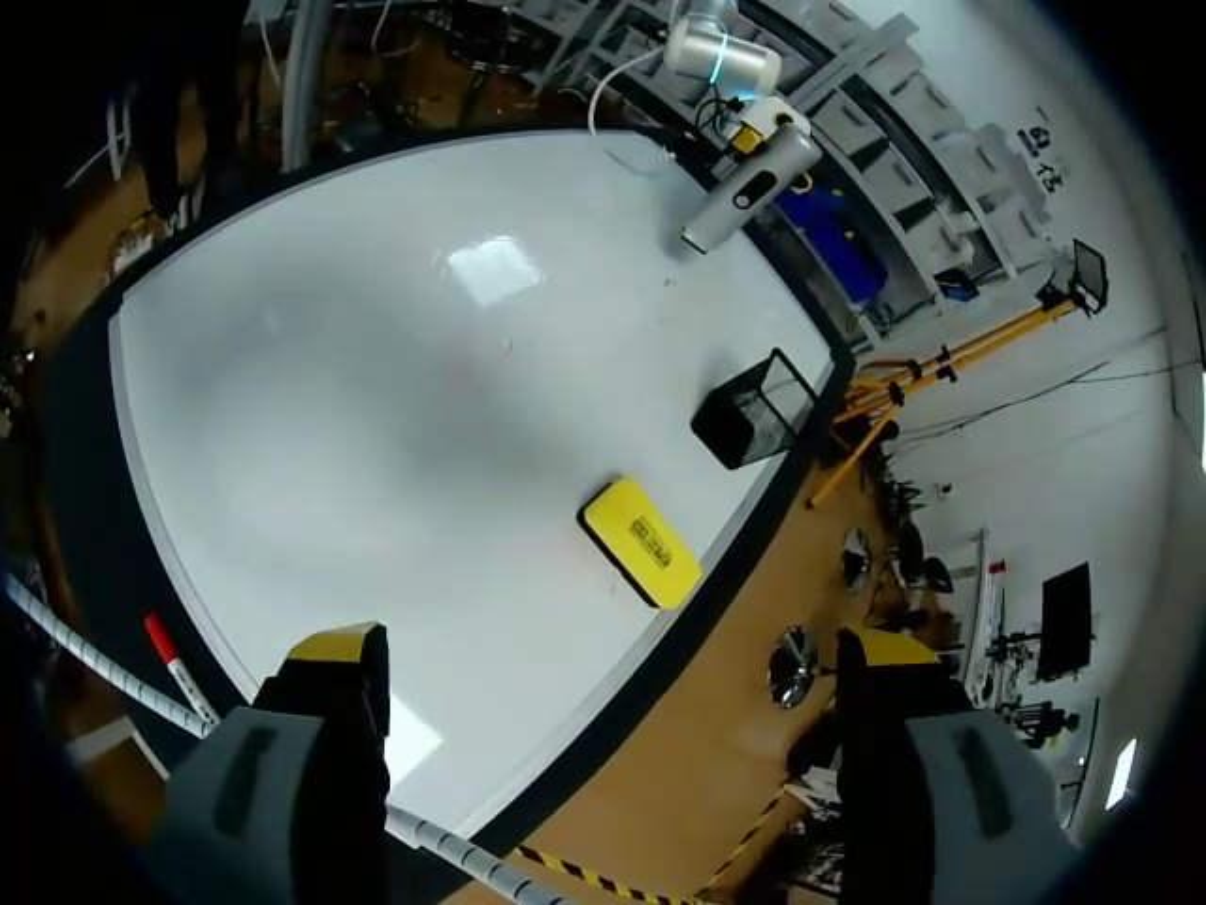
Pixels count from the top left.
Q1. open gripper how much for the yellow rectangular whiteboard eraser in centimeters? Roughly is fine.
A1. 5 centimeters

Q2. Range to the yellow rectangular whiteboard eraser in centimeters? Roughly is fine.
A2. 30 centimeters

